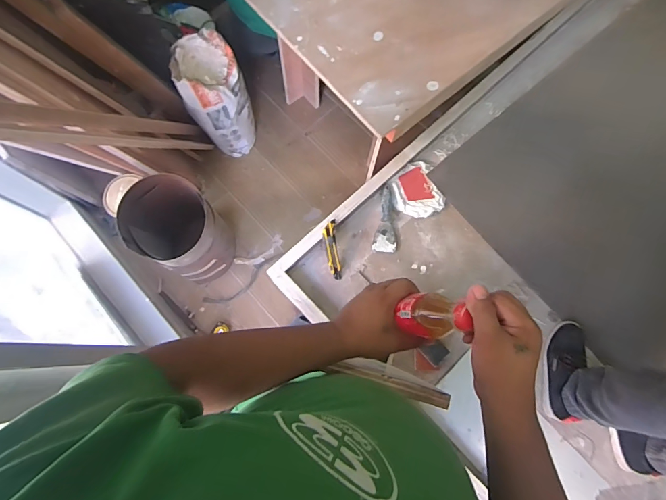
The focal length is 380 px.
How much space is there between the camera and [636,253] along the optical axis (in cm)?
125.2

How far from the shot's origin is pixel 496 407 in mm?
373

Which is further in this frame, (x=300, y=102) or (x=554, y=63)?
(x=300, y=102)

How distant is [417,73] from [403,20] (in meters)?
0.18

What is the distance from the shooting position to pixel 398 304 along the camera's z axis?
0.49 metres

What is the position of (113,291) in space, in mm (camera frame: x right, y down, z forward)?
(-784, 148, 1371)

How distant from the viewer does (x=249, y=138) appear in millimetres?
1545

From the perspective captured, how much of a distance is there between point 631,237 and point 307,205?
1140 mm

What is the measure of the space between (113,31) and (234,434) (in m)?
1.26

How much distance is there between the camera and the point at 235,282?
1476 mm

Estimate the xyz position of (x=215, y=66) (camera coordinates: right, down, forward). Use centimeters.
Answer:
(-39.2, -61.3, 128.5)

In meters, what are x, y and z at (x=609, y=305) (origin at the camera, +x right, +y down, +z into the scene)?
(0.860, 0.173, 1.196)

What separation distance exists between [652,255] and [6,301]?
1859mm

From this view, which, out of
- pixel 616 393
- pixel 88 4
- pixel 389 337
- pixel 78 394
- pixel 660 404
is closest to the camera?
pixel 78 394

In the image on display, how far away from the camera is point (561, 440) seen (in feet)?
3.37

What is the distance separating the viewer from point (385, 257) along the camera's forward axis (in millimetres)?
1141

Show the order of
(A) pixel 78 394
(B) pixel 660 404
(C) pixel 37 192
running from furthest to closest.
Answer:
(C) pixel 37 192, (B) pixel 660 404, (A) pixel 78 394

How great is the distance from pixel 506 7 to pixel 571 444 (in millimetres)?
1254

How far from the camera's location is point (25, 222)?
1.20 m

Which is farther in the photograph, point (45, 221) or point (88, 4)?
point (45, 221)

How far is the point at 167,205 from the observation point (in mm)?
1268

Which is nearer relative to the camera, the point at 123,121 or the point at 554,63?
the point at 123,121

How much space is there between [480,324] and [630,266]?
1.16 m
